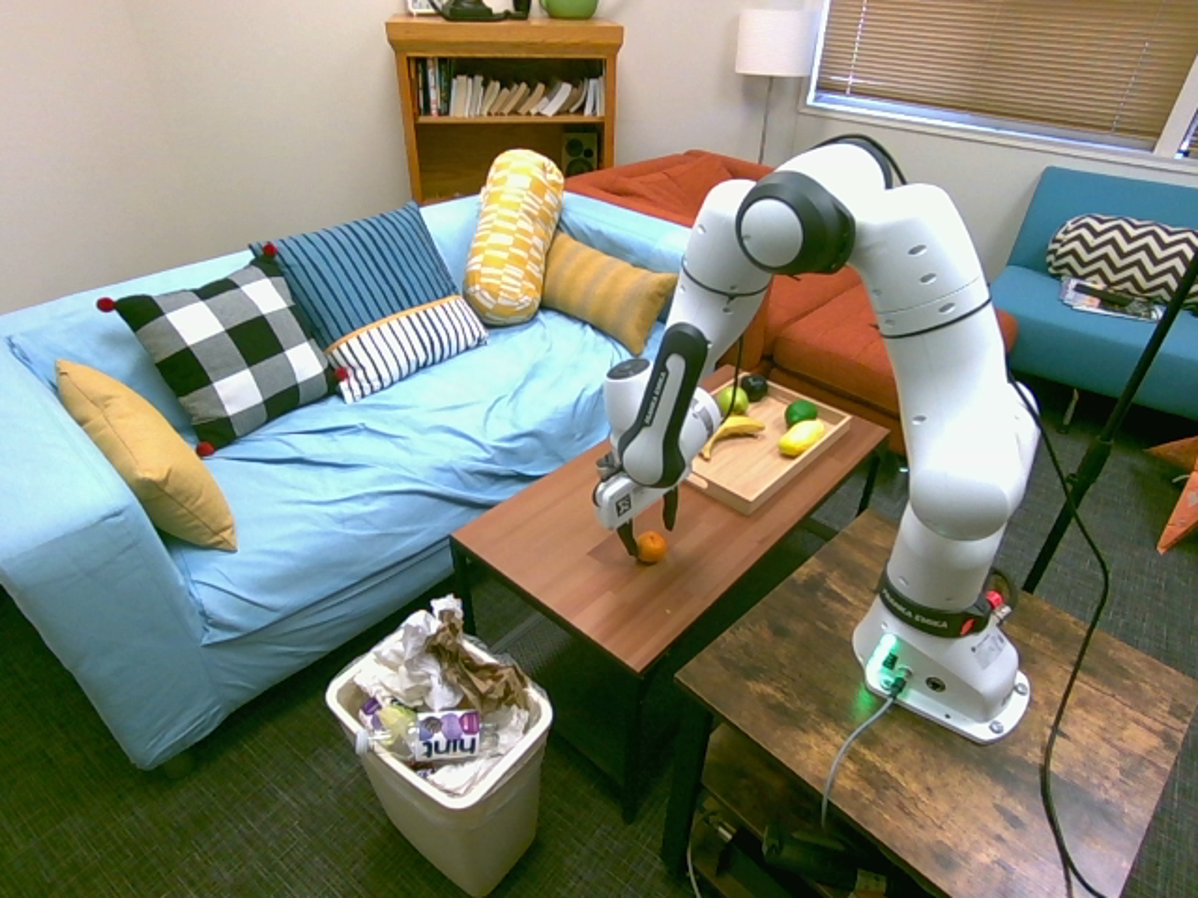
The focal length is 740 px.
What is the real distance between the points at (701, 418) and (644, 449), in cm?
10.6
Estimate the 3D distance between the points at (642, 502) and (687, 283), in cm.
41.6
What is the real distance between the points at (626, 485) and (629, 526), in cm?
8.8
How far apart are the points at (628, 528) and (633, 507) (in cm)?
4.1
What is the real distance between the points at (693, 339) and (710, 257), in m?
0.10
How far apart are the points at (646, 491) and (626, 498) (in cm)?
4.4
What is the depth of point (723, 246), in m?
0.86
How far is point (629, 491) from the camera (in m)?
1.19
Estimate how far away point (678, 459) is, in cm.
100.2
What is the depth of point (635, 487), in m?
1.19
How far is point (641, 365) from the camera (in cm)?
109.5
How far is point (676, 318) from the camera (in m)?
0.93
